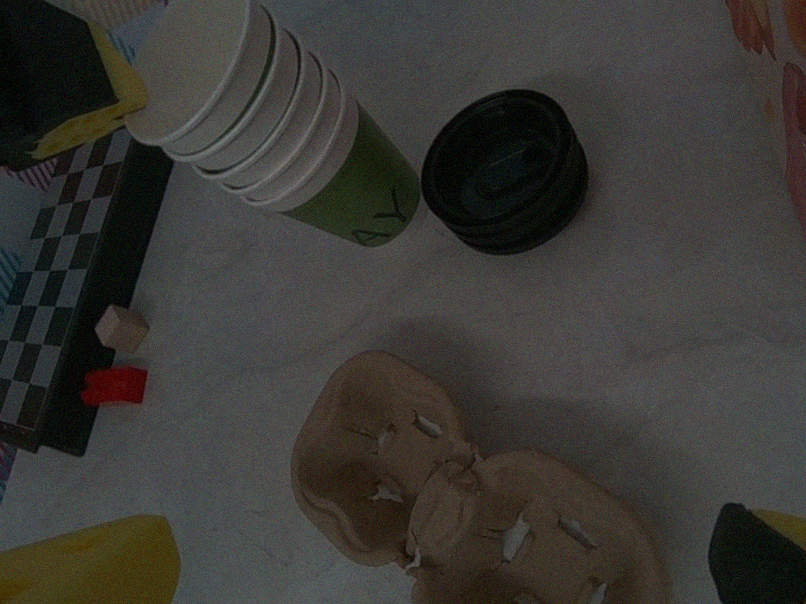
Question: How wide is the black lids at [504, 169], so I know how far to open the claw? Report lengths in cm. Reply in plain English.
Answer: Maybe 8.6 centimetres.

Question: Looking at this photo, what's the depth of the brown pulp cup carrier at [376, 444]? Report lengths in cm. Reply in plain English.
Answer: Close to 34.6 centimetres.

